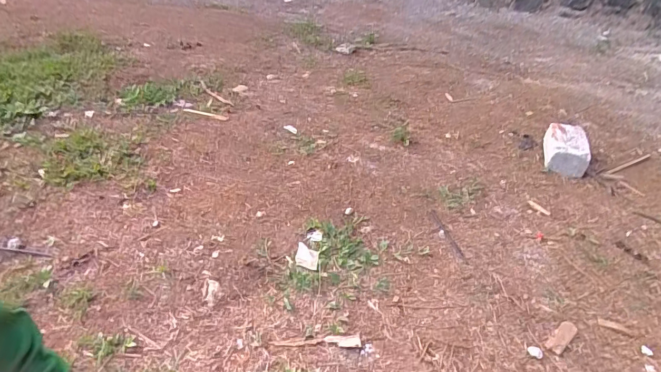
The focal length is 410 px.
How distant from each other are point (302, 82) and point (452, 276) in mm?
1083

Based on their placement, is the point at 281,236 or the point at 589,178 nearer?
the point at 281,236

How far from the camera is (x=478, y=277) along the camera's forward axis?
79.5 cm

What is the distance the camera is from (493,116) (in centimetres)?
143.4

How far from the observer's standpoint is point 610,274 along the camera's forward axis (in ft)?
2.709

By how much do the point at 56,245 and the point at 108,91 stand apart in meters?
0.812

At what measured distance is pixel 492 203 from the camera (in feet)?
3.364

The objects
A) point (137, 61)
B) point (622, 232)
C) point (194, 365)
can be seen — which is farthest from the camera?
point (137, 61)

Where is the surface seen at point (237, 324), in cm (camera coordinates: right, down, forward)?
(-15.4, 23.1, 68.5)

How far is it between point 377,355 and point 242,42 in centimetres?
179.0

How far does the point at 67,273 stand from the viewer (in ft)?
2.408

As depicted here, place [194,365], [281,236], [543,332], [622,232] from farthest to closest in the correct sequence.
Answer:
1. [622,232]
2. [281,236]
3. [543,332]
4. [194,365]

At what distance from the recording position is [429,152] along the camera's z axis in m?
1.199

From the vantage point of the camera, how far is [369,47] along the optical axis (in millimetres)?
2082

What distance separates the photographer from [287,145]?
3.943 feet

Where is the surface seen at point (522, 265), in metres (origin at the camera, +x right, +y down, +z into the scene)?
(0.392, 0.162, 0.840)

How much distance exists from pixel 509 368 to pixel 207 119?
109.2 cm

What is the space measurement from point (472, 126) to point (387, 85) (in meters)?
0.424

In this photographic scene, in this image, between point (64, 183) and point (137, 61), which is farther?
point (137, 61)

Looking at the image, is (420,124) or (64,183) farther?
(420,124)

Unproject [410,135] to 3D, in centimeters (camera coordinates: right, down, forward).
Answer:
(24.3, -15.3, 125.2)

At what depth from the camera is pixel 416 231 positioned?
2.981 ft

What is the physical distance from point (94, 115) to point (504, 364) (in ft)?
4.260
